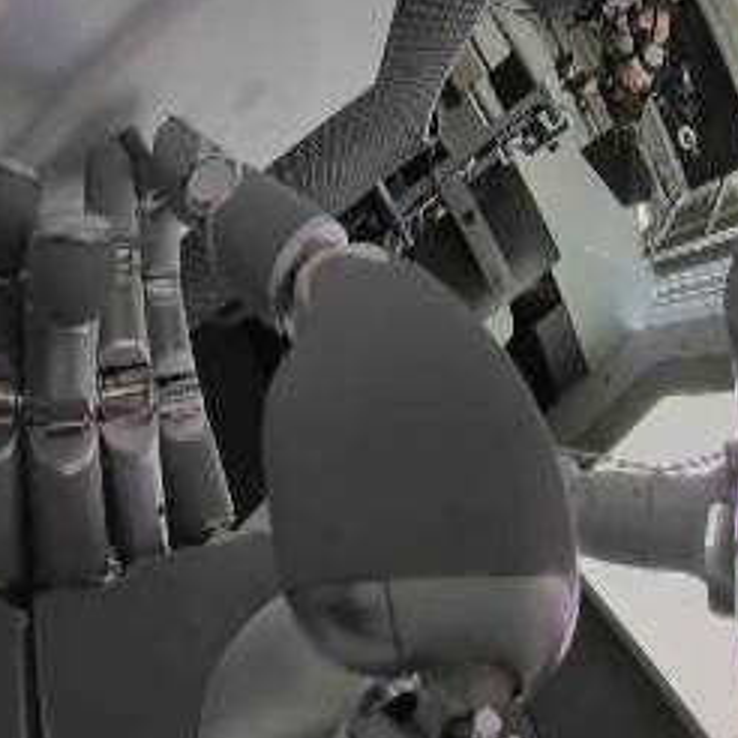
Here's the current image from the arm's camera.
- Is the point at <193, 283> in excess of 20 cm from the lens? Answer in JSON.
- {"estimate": true}
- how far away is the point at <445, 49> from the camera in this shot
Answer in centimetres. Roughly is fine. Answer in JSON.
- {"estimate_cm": 29}
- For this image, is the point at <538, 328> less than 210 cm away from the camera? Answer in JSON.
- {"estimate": false}
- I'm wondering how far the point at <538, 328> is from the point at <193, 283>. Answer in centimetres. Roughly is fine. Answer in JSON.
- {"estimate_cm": 389}
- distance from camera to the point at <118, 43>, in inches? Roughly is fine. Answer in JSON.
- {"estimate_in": 3}
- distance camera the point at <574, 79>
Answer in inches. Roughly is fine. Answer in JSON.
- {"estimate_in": 97}
